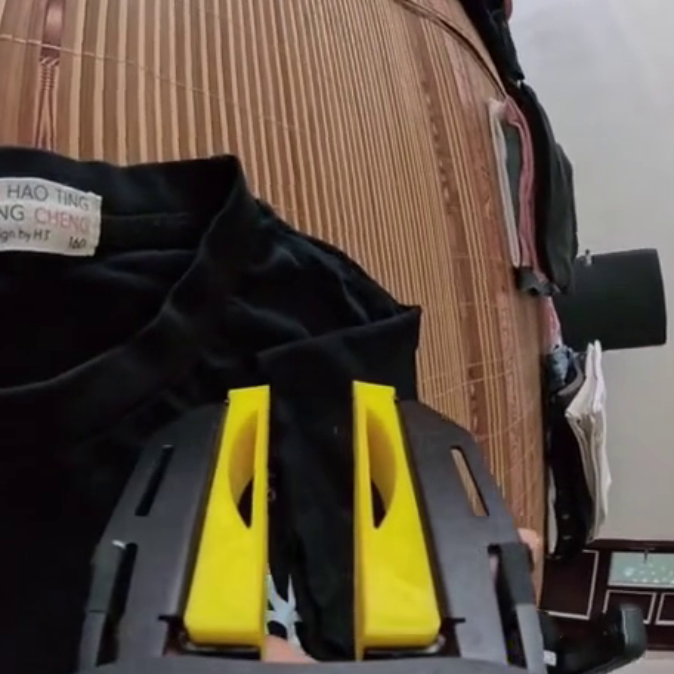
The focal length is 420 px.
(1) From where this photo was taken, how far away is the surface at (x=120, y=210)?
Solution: 0.18 m
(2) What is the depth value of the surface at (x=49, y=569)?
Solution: 0.14 m
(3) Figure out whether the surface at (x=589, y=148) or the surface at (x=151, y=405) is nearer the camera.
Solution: the surface at (x=151, y=405)
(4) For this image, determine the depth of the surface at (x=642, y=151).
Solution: 2.40 m
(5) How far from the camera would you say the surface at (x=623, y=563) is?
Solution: 2.72 m
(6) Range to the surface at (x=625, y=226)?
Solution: 2.53 m
